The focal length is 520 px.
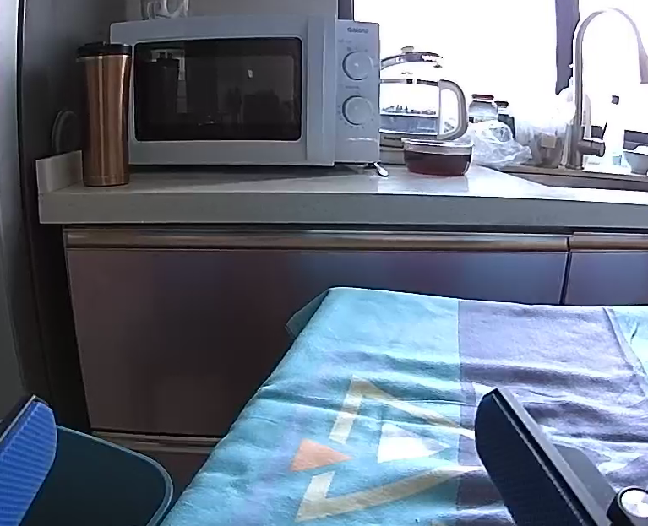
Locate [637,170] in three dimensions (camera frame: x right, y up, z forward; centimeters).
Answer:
(90.6, 25.3, 128.1)

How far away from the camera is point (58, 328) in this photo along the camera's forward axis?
27.26 inches

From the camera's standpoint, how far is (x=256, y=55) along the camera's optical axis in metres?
0.768

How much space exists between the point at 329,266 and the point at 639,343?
0.396 metres

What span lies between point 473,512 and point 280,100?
2.259 feet

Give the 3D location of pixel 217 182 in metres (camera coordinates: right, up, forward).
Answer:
(-0.148, 0.113, 0.712)

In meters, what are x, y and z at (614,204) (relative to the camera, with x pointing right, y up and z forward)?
(0.449, 0.085, 0.707)

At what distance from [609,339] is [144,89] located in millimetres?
750

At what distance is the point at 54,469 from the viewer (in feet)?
1.148

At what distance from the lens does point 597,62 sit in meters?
1.210

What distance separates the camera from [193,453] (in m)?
0.723

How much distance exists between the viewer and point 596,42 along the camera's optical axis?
3.859 ft

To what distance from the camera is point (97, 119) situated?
2.120 ft

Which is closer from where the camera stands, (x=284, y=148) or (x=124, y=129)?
(x=124, y=129)

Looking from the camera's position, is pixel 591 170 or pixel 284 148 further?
pixel 591 170

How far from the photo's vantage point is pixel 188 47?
30.11 inches

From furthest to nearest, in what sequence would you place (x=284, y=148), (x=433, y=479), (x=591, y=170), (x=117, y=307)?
(x=591, y=170) → (x=284, y=148) → (x=117, y=307) → (x=433, y=479)

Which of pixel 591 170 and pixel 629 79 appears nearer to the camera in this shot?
pixel 629 79

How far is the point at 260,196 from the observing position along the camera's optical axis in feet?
2.124

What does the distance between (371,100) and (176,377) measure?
535mm

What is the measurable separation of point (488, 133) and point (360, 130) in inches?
17.32

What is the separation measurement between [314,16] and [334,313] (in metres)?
0.503

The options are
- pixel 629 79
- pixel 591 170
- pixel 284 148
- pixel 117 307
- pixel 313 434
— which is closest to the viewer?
pixel 313 434
